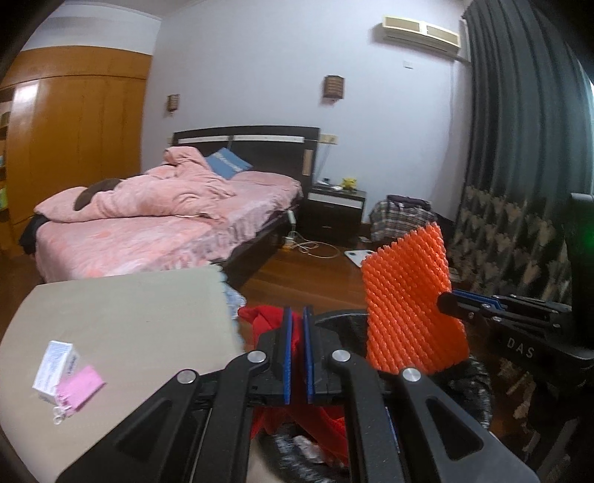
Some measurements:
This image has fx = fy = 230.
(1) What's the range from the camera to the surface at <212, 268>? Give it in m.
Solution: 0.511
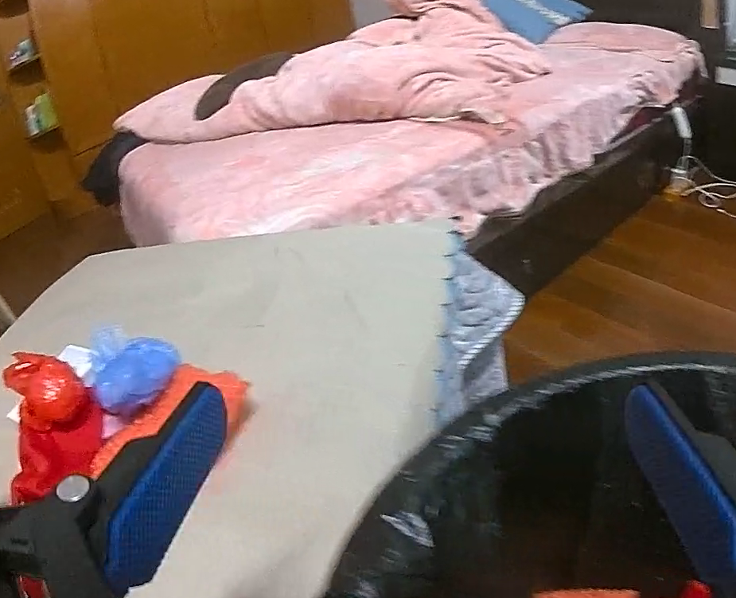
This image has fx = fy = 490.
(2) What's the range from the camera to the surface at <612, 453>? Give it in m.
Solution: 0.268
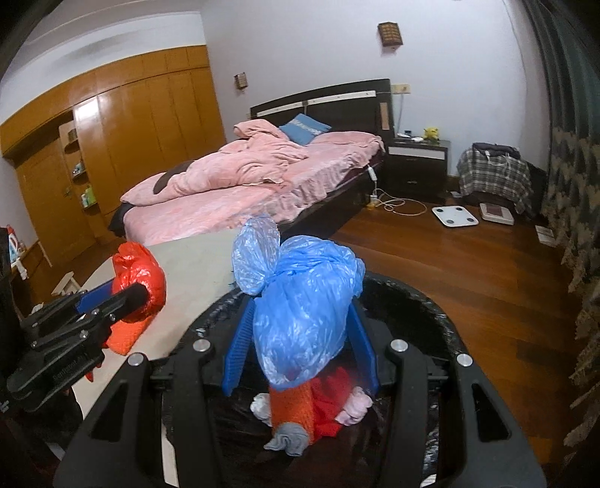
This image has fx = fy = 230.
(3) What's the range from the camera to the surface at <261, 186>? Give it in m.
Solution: 1.085
